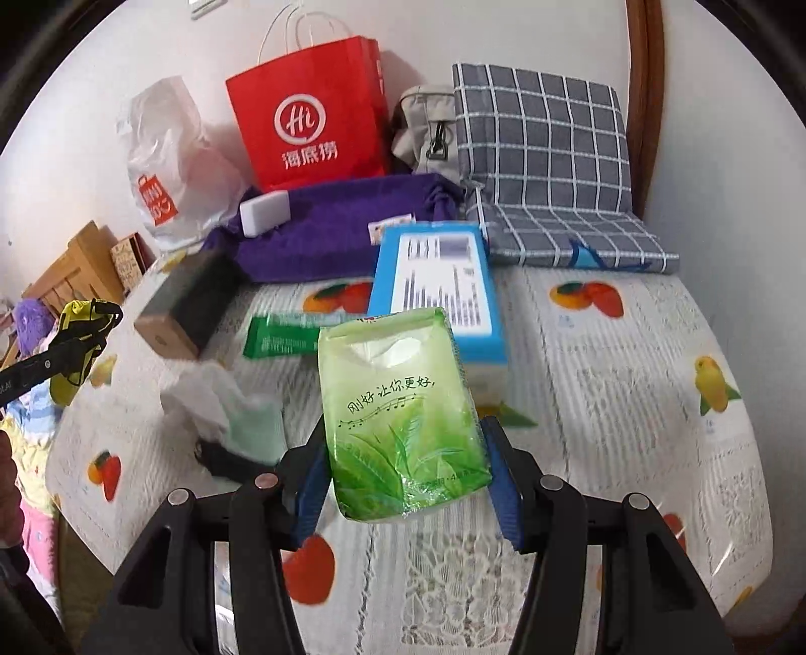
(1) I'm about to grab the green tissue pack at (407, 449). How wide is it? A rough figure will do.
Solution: 5 cm
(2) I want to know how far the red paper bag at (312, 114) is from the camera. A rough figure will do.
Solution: 35 cm
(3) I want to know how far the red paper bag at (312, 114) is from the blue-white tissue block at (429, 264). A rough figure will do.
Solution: 35 cm
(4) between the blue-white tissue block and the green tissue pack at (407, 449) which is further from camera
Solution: the blue-white tissue block
